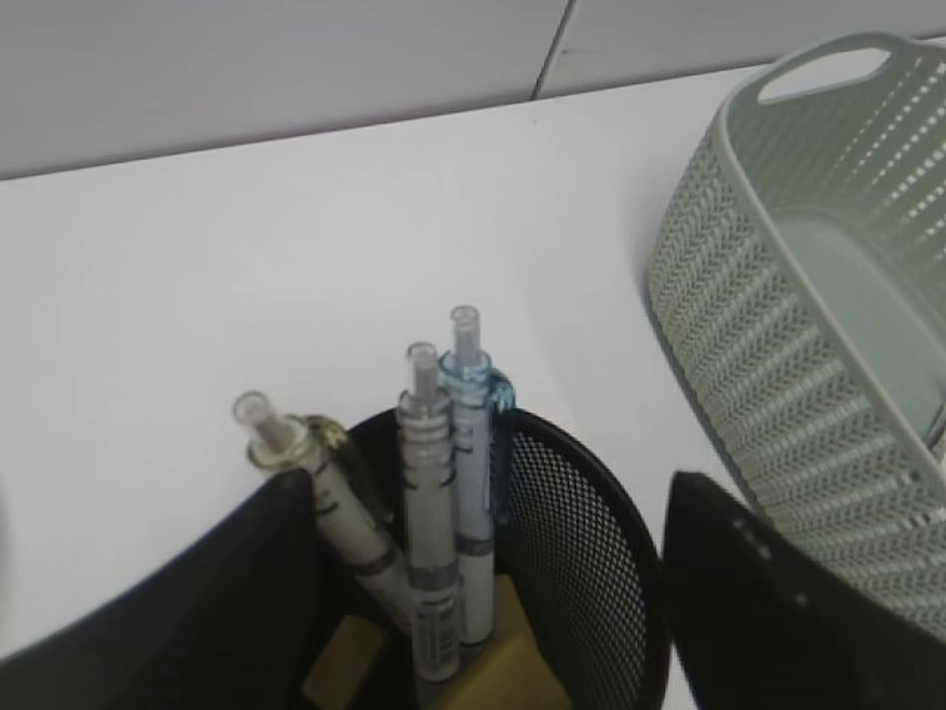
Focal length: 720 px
The left/right displacement of the yellow eraser at pixel (349, 657) relative to the tool tip is 0.034 m left.
From the viewpoint of this photo, the yellow eraser at pixel (349, 657) is 0.187 m away.
